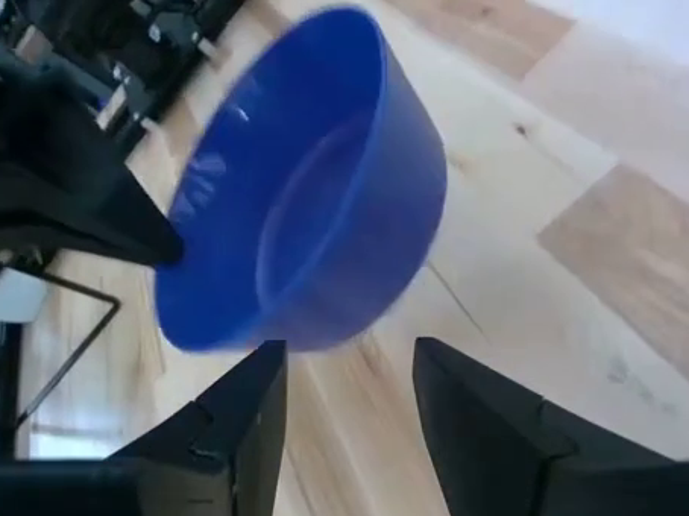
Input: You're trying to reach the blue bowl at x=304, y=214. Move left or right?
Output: left
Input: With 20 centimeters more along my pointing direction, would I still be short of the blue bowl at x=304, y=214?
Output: no
